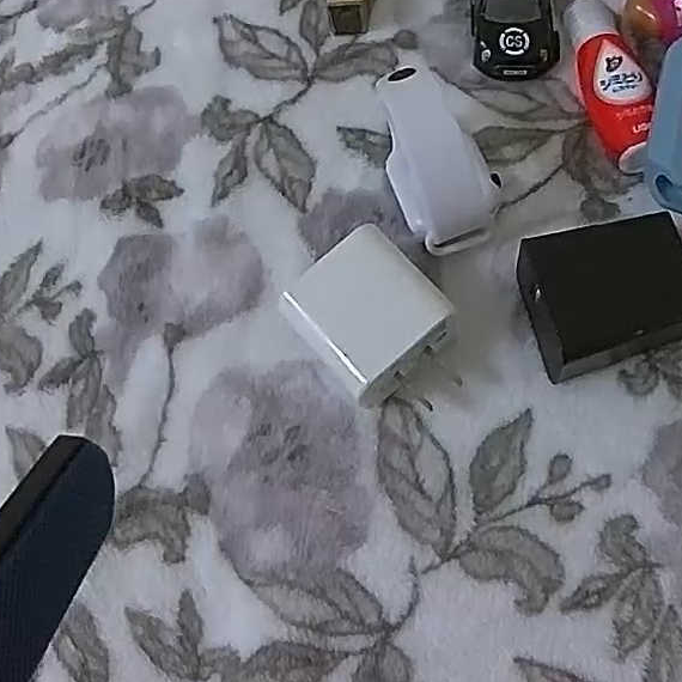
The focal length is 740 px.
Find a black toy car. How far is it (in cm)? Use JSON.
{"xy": [513, 5], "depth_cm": 28.3}
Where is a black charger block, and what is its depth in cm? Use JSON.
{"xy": [612, 292], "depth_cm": 21.9}
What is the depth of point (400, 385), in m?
0.241
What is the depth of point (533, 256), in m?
0.225
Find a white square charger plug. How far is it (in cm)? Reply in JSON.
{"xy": [372, 322], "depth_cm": 22.4}
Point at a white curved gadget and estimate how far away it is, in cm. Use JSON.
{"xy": [438, 164], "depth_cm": 22.9}
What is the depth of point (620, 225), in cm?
22.9
